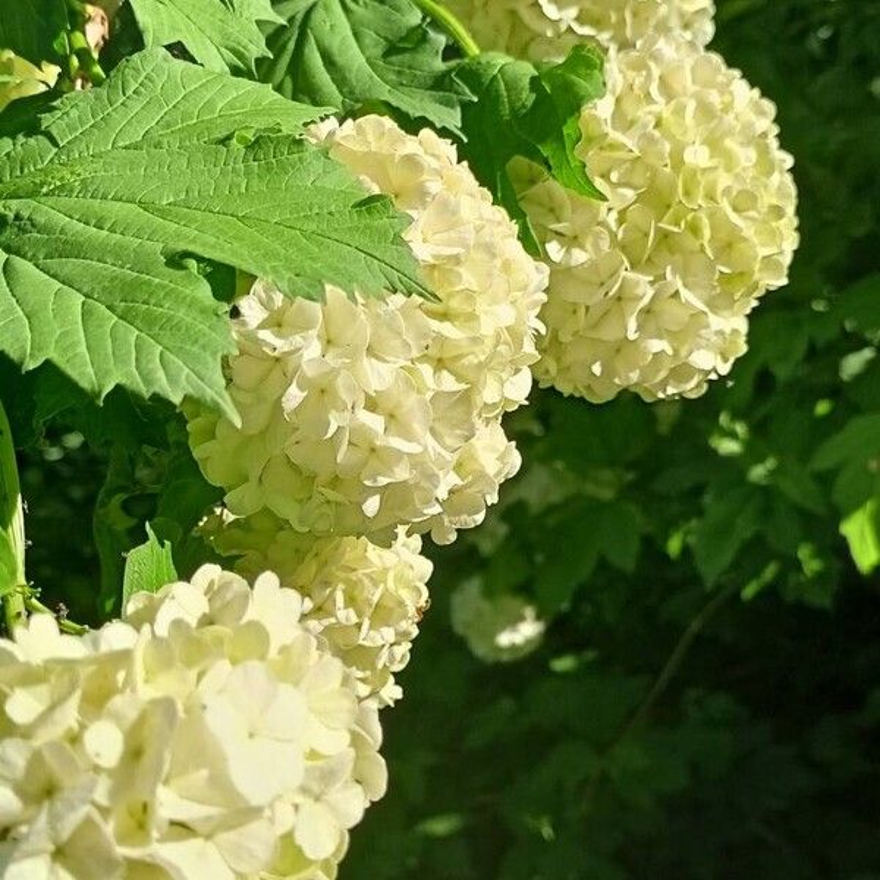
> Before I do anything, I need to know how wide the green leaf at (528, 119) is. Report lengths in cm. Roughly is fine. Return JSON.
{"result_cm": 4}
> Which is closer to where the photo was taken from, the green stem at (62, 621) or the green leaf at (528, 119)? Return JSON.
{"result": "green stem"}
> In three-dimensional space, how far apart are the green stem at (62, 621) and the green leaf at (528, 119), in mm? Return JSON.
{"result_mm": 172}
